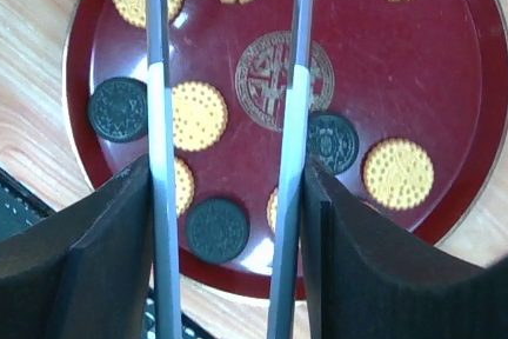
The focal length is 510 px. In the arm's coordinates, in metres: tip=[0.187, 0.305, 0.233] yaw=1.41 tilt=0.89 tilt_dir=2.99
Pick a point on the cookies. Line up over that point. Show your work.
Cookies: at (196, 115)
Spot straight below the gripper: (247, 137)
Error right in the image ~ -0.035 m
Error up in the image ~ 0.015 m
Image right, in the arm's axes = (cos(yaw), sin(yaw)) = (cos(1.41), sin(1.41)) = (0.160, 0.987)
Image up, in the arm's axes = (-sin(yaw), cos(yaw)) = (-0.987, 0.160)
Move = error right * image right + error up * image up = -0.035 * (0.160, 0.987) + 0.015 * (-0.987, 0.160) = (-0.020, -0.032) m
New position = tip + move = (0.187, 0.305) + (-0.020, -0.032) = (0.167, 0.273) m
Distance to move = sqrt((-0.020)**2 + (-0.032)**2) = 0.038 m
Already lined up (within 0.02 m)? 0.038 >= 0.02, so no
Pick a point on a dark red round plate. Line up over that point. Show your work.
Dark red round plate: at (450, 34)
Spot straight below the gripper: (247, 137)
Error right in the image ~ 0.144 m
Error up in the image ~ 0.072 m
Image right, in the arm's axes = (cos(yaw), sin(yaw)) = (cos(1.41), sin(1.41)) = (0.160, 0.987)
Image up, in the arm's axes = (-sin(yaw), cos(yaw)) = (-0.987, 0.160)
Move = error right * image right + error up * image up = 0.144 * (0.160, 0.987) + 0.072 * (-0.987, 0.160) = (-0.048, 0.154) m
New position = tip + move = (0.187, 0.305) + (-0.048, 0.154) = (0.139, 0.459) m
Distance to move = sqrt((-0.048)**2 + 0.154**2) = 0.161 m
Already lined up (within 0.02 m)? 0.161 >= 0.02, so no
